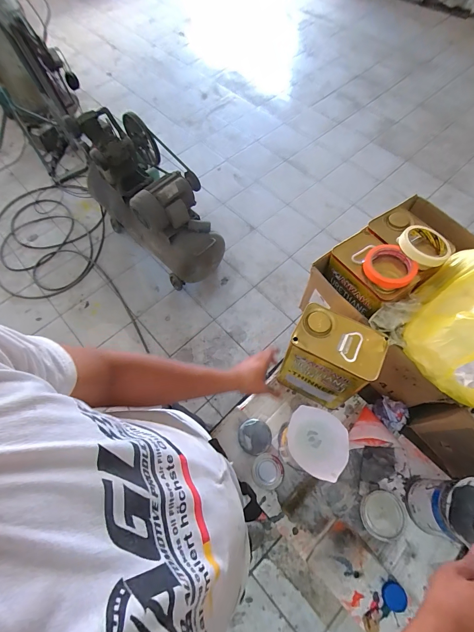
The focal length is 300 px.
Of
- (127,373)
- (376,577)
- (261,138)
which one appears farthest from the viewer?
(261,138)

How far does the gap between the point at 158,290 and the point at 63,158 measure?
1.122 m

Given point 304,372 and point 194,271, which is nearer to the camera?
point 304,372

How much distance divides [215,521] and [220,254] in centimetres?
122.7

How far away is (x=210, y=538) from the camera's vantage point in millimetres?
320

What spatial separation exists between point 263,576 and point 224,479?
1.098m

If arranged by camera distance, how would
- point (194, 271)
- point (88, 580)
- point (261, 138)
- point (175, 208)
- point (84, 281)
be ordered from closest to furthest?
point (88, 580), point (175, 208), point (194, 271), point (84, 281), point (261, 138)

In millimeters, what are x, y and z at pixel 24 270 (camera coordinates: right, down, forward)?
(-1183, -256, 1685)

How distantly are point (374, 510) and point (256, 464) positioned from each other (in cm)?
29.2

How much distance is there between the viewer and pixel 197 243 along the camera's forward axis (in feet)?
4.559

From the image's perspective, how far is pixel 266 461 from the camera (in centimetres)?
64.3

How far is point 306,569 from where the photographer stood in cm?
115.2

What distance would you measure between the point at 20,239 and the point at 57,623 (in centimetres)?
205.2

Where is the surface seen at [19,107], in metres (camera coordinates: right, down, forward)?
(-1.277, -1.226, 1.778)

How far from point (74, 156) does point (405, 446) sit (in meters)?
2.286

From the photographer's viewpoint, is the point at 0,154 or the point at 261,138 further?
the point at 261,138

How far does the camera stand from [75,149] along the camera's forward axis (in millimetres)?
1882

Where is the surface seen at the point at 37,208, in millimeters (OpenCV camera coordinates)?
(-1206, -649, 1827)

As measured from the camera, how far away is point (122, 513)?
250 mm

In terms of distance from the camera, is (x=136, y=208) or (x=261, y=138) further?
(x=261, y=138)

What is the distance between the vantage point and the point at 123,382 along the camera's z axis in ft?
1.456

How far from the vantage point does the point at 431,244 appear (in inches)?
26.10

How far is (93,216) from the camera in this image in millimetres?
1916
